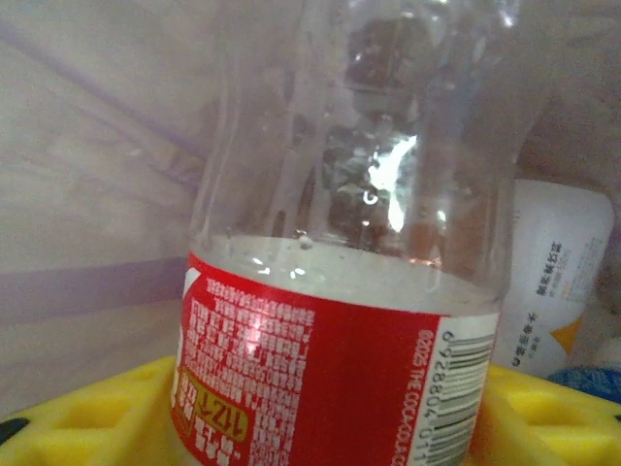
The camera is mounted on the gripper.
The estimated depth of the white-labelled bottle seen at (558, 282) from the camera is 18.6cm.
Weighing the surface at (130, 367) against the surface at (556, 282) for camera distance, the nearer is the surface at (130, 367).
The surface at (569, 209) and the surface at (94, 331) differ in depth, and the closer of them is the surface at (94, 331).
